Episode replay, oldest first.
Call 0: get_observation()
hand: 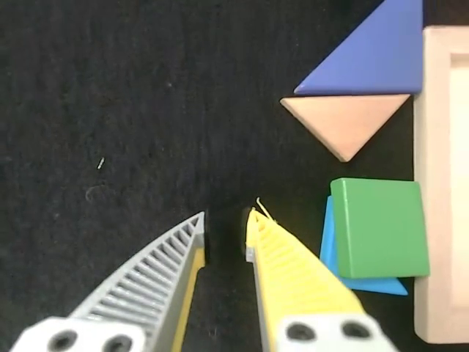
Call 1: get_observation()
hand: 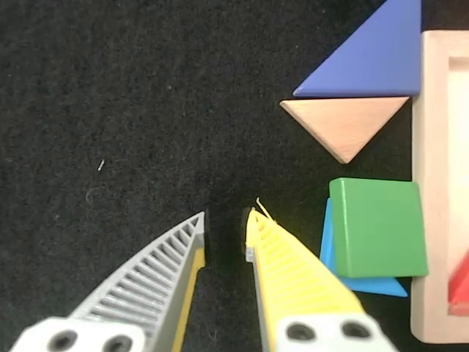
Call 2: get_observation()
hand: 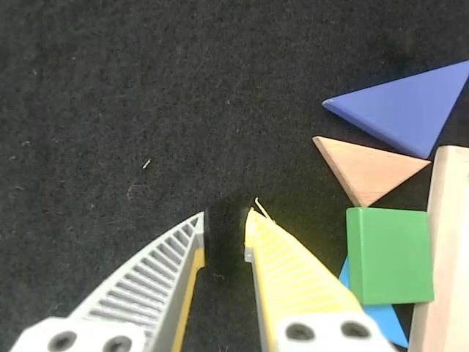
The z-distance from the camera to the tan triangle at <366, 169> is 13.3 cm.
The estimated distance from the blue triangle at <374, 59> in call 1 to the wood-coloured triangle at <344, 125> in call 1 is 2.8 cm.
